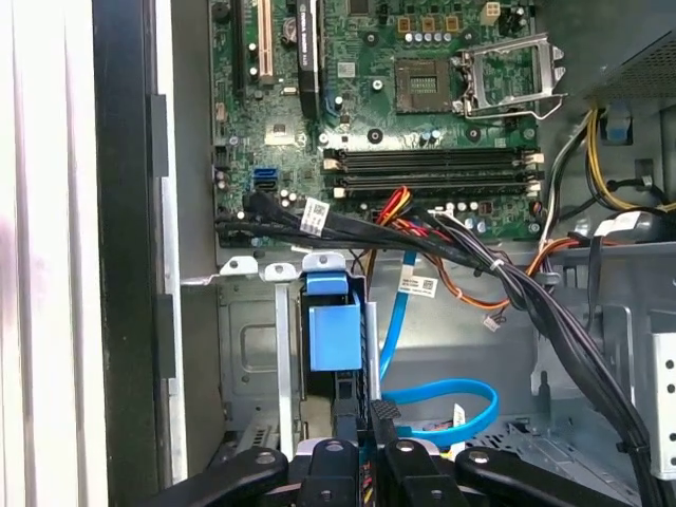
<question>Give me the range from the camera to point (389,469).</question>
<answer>approximately 105 millimeters</answer>
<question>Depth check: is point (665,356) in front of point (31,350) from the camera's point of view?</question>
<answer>yes</answer>
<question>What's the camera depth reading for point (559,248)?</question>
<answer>approximately 290 millimeters</answer>
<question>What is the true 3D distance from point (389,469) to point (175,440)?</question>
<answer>approximately 93 millimeters</answer>
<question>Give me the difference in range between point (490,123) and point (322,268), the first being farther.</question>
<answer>approximately 147 millimeters</answer>
